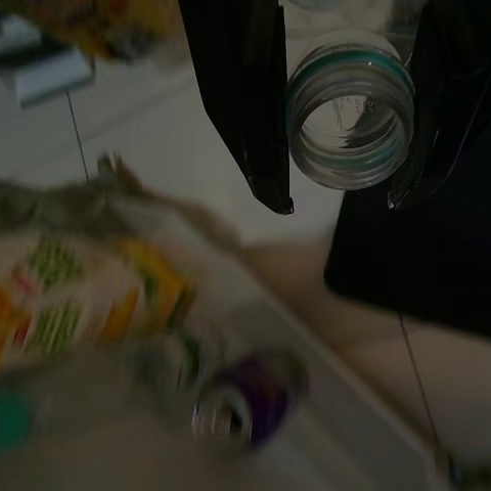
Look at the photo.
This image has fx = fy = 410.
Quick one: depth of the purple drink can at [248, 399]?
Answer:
Approximately 30.5 centimetres.
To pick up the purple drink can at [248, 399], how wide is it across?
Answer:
Approximately 6.8 centimetres.
